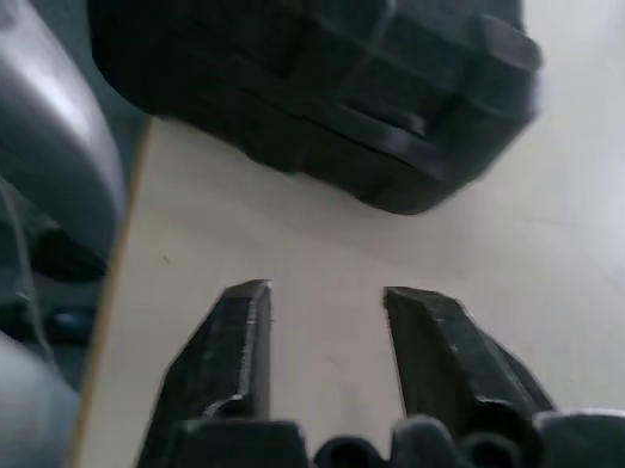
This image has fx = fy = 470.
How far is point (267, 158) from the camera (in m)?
0.16
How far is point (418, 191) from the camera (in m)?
0.17
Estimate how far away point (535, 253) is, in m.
0.20
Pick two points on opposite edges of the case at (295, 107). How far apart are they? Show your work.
Actual span ~ 12.7 cm
Edge pixels: (140, 107), (535, 107)
Span in the image = 535 - 140 = 395 px
